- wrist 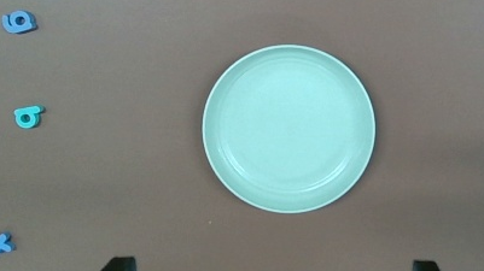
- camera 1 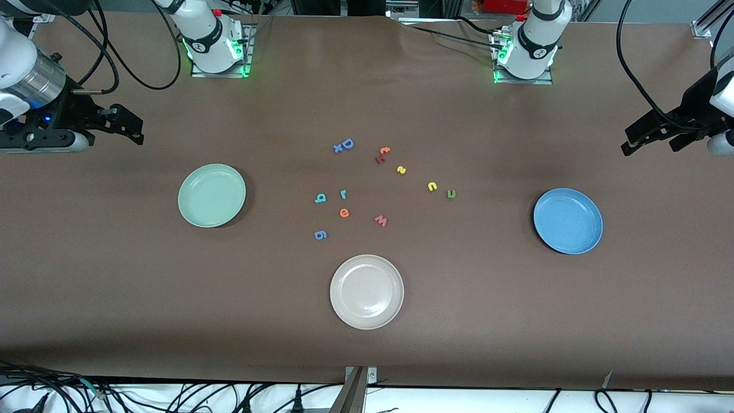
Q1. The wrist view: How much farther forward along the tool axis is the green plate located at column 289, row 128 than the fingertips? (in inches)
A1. 15.5 inches along the approach axis.

